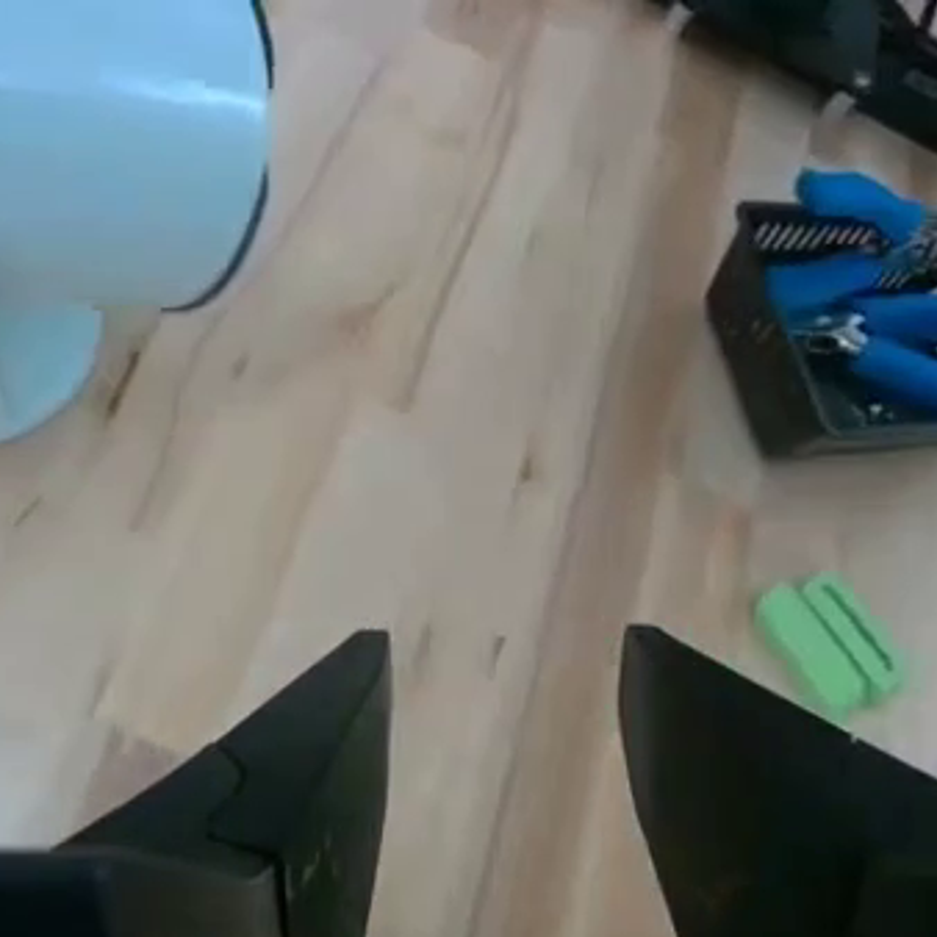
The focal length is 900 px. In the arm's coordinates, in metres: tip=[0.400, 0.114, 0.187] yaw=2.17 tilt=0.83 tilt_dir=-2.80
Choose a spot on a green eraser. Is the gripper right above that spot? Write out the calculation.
Green eraser: at (794, 627)
Going straight down, the gripper lands at: (299, 832)
Error right in the picture ≈ 0.194 m
Error up in the picture ≈ 0.082 m
Picture right, in the arm's axes = (cos(yaw), sin(yaw)) = (cos(2.17), sin(2.17)) = (-0.564, 0.826)
Picture up, in the arm's axes = (-sin(yaw), cos(yaw)) = (-0.826, -0.564)
Move = error right · picture right + error up · picture up = 0.194 · (-0.564, 0.826) + 0.082 · (-0.826, -0.564) = (-0.177, 0.114) m
New position = tip + move = (0.400, 0.114) + (-0.177, 0.114) = (0.223, 0.228) m
Length of the move = √((-0.177)² + 0.114²) = 0.211 m
Lined up (within 0.02 m)? 0.211 ≥ 0.02, so no
